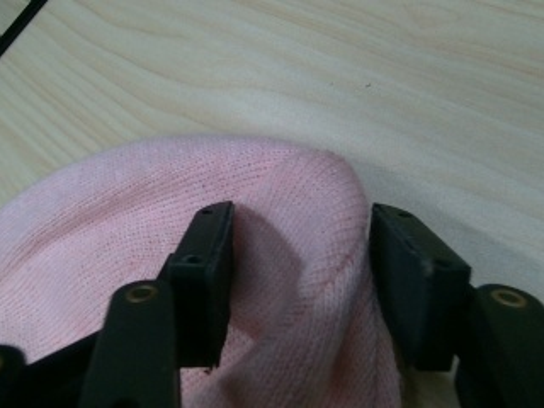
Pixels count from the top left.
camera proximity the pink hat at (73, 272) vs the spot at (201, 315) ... the spot at (201, 315)
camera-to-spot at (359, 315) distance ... 9 cm
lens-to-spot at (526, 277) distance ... 11 cm
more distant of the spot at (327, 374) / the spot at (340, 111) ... the spot at (340, 111)
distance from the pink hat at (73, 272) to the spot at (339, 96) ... 12 cm
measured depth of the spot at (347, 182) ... 10 cm
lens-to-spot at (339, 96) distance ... 14 cm
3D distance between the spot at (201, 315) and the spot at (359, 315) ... 4 cm
